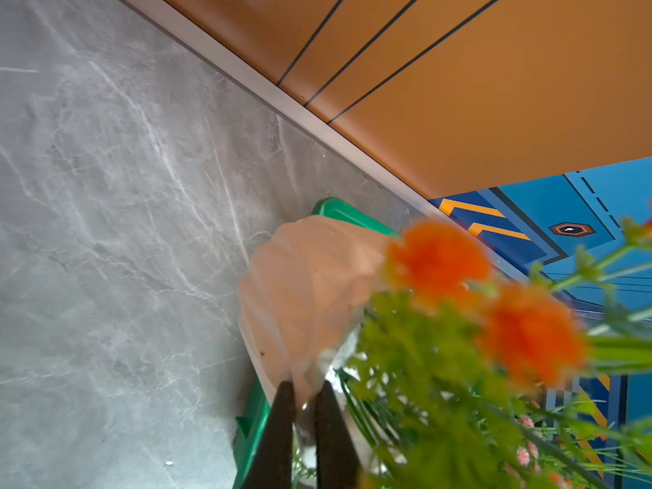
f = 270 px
What's the z-distance of the point at (618, 111) from the camera (millimetres)? No need to be exact.
Roughly 228 mm
What is the depth value of the point at (437, 117) (millimetres)? No need to be exact.
Roughly 284 mm
Q: distance between the point at (90, 285) and the point at (437, 117) (millimetres)? No need to be exact.
Roughly 337 mm
